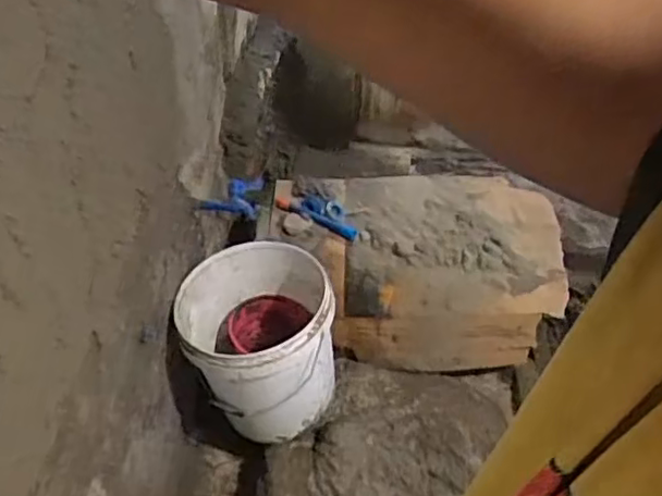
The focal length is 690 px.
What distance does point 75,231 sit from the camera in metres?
0.893

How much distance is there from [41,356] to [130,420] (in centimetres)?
32.2

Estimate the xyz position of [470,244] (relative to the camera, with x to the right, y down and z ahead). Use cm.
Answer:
(30.6, -0.8, 150.5)

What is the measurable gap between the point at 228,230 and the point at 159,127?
0.438 metres

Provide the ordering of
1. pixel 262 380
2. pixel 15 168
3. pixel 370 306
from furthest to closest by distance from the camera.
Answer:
pixel 370 306 > pixel 262 380 > pixel 15 168

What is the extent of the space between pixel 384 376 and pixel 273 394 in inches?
12.76

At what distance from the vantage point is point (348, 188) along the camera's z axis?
161.9 cm

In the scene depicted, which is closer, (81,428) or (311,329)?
(81,428)

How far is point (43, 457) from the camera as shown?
865mm

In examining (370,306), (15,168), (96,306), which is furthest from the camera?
(370,306)

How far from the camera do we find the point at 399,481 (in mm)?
1403

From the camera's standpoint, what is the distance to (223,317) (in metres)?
1.467

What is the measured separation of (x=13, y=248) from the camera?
740 mm

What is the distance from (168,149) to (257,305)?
15.97 inches

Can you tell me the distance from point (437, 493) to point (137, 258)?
0.771 meters

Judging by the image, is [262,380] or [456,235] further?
[456,235]

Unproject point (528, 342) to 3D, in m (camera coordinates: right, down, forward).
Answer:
(0.442, 0.210, 1.538)

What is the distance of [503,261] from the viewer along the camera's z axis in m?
1.498

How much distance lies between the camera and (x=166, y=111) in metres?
1.186

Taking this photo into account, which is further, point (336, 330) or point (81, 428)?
point (336, 330)

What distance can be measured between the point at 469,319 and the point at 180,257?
1.977 ft

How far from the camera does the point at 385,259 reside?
4.921 feet

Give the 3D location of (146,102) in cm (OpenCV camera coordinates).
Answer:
(-29.0, -22.9, 109.5)
